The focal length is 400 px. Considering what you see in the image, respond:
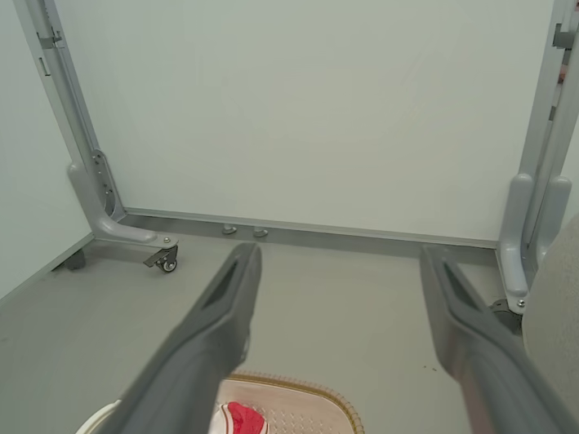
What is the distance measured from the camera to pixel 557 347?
1.342 feet

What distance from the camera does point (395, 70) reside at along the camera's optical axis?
717 millimetres

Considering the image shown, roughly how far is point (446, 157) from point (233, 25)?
479mm

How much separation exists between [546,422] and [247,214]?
93.1 centimetres

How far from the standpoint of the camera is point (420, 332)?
712 millimetres

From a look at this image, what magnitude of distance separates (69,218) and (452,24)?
2.807 feet

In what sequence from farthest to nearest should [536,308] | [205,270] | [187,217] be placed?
[187,217], [205,270], [536,308]

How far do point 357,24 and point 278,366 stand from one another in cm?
61.2

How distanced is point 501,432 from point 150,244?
94.3 cm

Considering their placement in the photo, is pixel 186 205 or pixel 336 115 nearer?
pixel 336 115

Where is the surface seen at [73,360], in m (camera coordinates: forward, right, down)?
(0.753, -0.390, 0.262)

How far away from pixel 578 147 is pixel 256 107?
0.614m

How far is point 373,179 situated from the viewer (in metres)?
0.832

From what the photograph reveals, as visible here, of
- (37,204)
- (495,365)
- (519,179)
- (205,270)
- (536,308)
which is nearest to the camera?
(495,365)

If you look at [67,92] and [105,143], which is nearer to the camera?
[67,92]

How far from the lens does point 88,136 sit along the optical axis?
977 mm

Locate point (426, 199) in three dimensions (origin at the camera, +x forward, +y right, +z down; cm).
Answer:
(81.6, 28.6, -3.6)

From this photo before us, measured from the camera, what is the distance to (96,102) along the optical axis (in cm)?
95.1

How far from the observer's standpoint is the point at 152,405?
6.6 centimetres

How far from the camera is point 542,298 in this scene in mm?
487

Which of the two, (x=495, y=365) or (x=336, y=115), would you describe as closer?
(x=495, y=365)

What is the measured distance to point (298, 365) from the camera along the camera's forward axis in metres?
0.684

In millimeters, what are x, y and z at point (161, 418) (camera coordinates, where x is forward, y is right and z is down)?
(65, -20, 32)
